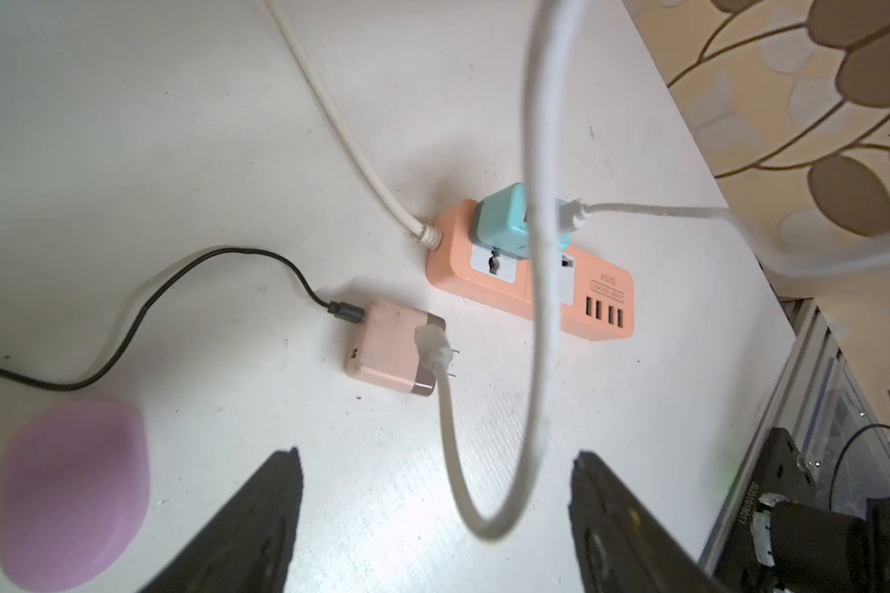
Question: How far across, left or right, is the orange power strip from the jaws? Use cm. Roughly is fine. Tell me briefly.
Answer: My estimate is 3 centimetres to the right.

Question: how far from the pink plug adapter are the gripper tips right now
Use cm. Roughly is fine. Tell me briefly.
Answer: The fingertips are 11 centimetres from the pink plug adapter.

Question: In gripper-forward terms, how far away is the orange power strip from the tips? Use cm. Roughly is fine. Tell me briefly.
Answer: 14 centimetres more.

